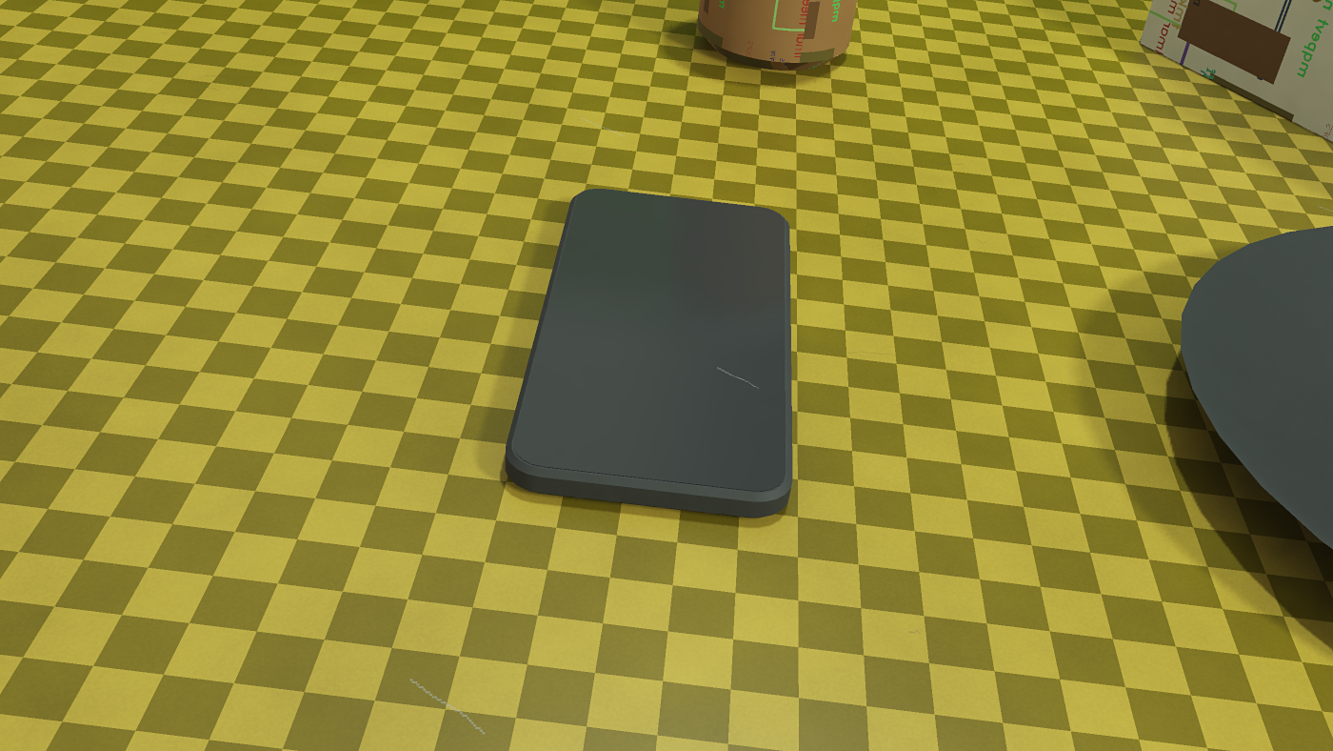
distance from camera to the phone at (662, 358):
36.7 centimeters.
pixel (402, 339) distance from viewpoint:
37.7 centimeters.
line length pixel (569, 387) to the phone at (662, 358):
2.9 centimeters.
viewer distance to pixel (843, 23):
55.0 centimeters.
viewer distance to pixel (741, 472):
33.1 centimeters.
